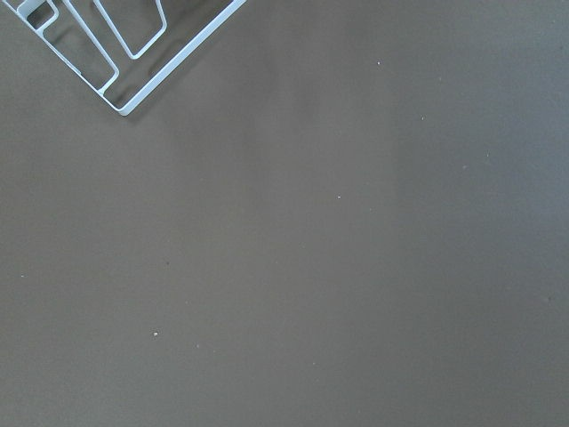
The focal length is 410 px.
1. Could you estimate how far the point at (97, 113) is from the camera, in centimetres? Return JSON.
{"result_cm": 37.1}
2. depth of the point at (479, 96)
Report lengths in centimetres. Return JSON.
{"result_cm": 39.2}
3. Tell me the distance between the camera and the point at (335, 228). Report lengths in centimetres. Return JSON.
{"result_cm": 37.6}
